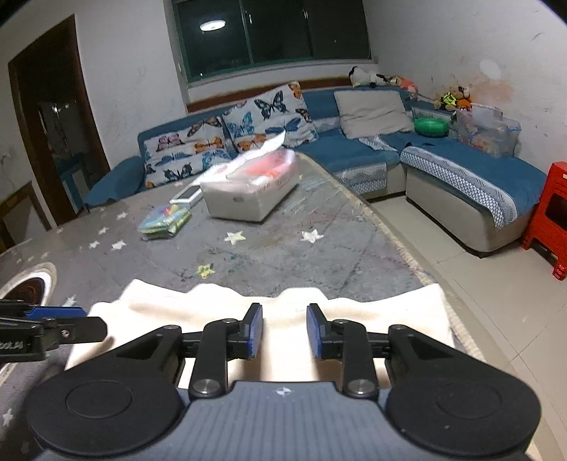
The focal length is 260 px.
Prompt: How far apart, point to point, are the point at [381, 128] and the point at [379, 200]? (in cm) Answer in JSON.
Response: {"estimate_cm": 63.6}

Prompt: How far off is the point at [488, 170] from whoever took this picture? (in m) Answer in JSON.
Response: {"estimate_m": 1.026}

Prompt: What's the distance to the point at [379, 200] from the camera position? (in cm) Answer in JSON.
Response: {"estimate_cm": 160.6}

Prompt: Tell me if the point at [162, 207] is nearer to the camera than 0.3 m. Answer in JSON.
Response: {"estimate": false}

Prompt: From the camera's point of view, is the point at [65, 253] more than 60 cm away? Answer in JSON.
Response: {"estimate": false}

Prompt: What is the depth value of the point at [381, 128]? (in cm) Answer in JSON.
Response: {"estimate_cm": 176.8}

